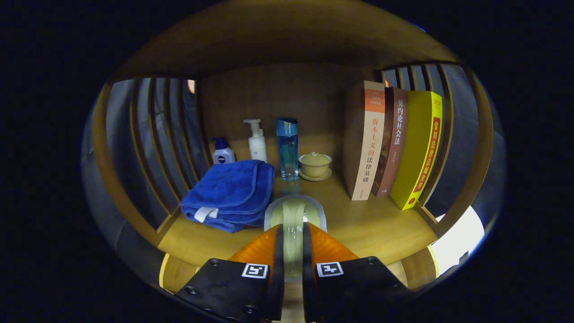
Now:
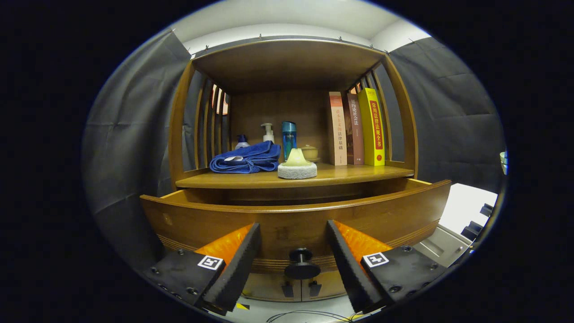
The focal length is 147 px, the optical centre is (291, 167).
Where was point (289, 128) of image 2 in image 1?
[288, 130]
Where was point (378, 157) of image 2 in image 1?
[411, 200]
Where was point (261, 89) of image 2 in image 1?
[241, 63]
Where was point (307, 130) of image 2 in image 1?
[314, 126]
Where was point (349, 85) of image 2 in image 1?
[384, 64]
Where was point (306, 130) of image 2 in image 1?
[313, 126]
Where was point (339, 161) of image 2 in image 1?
[359, 195]
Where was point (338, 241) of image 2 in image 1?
on the gripper
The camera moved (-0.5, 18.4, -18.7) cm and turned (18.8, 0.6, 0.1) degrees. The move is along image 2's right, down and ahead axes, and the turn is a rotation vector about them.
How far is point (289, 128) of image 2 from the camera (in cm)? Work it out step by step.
In image 1: (288, 130)
Lens distortion: too large to triangulate
Estimated depth ≈ 53.3 cm
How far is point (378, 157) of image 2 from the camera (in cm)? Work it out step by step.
In image 1: (411, 200)
Lens distortion: too large to triangulate
Estimated depth ≈ 37.6 cm
